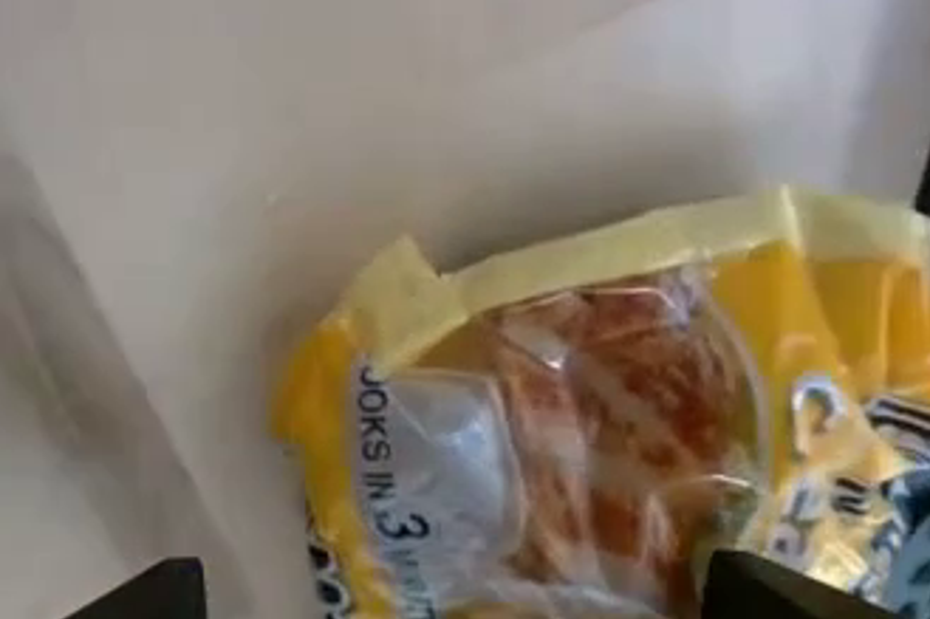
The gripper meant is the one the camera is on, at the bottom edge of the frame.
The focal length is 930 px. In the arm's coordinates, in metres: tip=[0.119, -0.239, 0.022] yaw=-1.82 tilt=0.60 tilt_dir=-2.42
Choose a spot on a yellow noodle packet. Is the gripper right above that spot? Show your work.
Yellow noodle packet: pixel (626, 597)
Going straight down, the gripper lands at: (477, 603)
Offset right in the picture ≈ 0.017 m
Offset up in the picture ≈ -0.001 m
Picture right, in the arm's axes = (cos(yaw), sin(yaw)) = (cos(-1.82), sin(-1.82)) = (-0.247, -0.969)
Picture up, in the arm's axes = (-sin(yaw), cos(yaw)) = (0.969, -0.247)
Move = offset right × picture right + offset up × picture up = 0.017 × (-0.247, -0.969) + (-0.001) × (0.969, -0.247) = (-0.005, -0.016) m
New position = tip + move = (0.119, -0.239) + (-0.005, -0.016) = (0.114, -0.255) m
Length of the move = √((-0.005)² + (-0.016)²) = 0.017 m
Lined up (within 0.02 m)? 0.017 < 0.02, so yes
